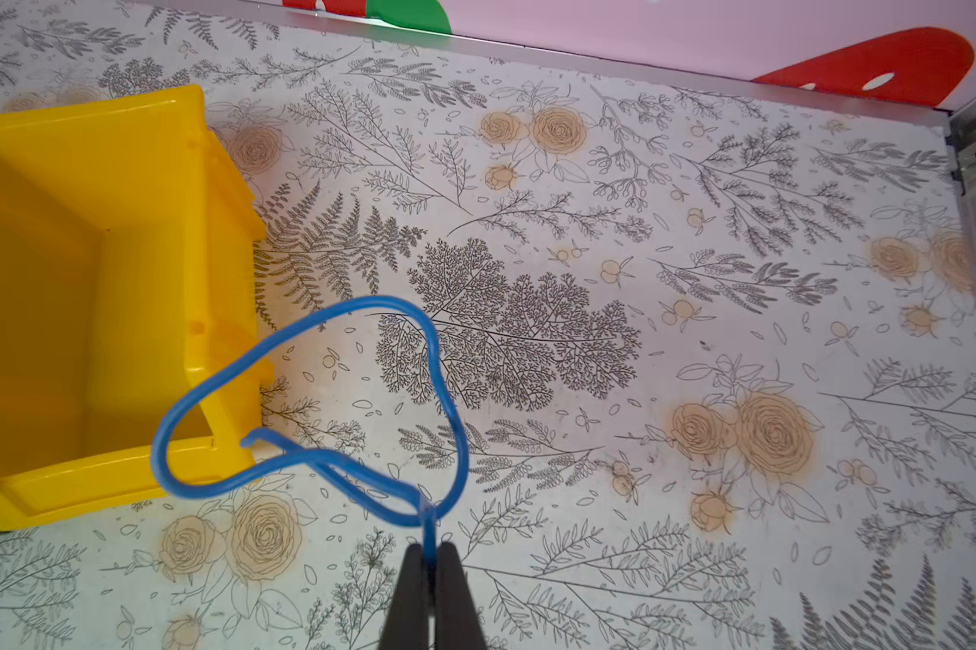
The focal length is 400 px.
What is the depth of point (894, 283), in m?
0.240
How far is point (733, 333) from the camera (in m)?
0.234
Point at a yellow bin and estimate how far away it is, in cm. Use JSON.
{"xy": [81, 297], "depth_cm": 23.8}
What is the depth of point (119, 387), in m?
0.230
